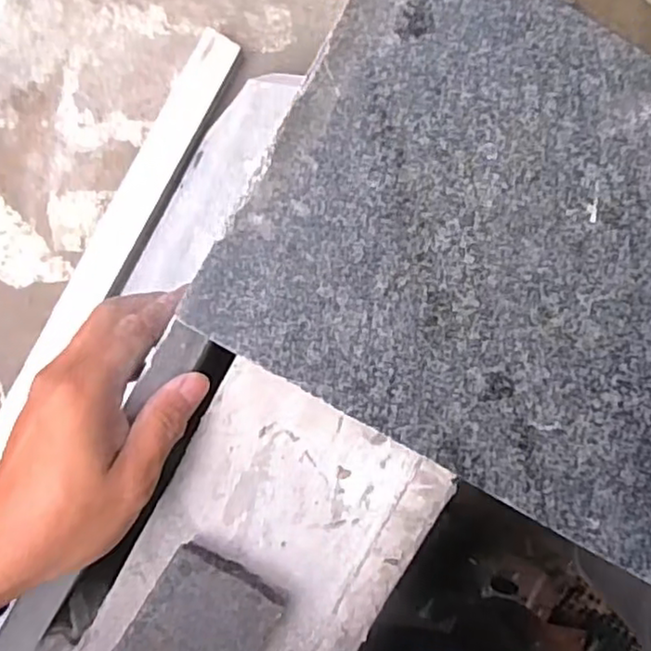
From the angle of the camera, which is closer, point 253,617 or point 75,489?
point 75,489

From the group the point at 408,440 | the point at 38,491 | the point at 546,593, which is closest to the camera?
the point at 38,491

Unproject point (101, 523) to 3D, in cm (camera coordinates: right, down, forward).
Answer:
(-9.9, 8.7, 29.1)

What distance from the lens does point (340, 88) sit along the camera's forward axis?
287 mm

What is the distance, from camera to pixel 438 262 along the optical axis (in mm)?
299

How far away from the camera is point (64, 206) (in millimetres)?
689

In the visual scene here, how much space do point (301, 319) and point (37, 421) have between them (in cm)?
12.4

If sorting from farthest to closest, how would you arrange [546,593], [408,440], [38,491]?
1. [546,593]
2. [408,440]
3. [38,491]

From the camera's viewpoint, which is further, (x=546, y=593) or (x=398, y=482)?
(x=546, y=593)

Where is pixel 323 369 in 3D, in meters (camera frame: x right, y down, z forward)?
(-0.001, 0.020, 0.305)

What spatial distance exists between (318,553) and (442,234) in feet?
0.574

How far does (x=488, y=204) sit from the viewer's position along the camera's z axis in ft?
0.970

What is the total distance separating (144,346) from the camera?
309mm

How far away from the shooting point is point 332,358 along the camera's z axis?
0.998 ft

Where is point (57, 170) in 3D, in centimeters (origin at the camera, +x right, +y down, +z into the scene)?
(-27.9, -16.1, 68.4)

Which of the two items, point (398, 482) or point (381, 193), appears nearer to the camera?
point (381, 193)

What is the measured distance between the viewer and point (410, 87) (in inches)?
11.32

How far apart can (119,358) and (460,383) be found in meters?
0.156

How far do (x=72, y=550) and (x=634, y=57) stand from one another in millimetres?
325

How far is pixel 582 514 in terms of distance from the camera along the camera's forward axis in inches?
12.50

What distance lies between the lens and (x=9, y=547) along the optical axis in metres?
0.278

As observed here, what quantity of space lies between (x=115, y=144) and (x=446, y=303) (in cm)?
50.1

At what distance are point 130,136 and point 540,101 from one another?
501 millimetres
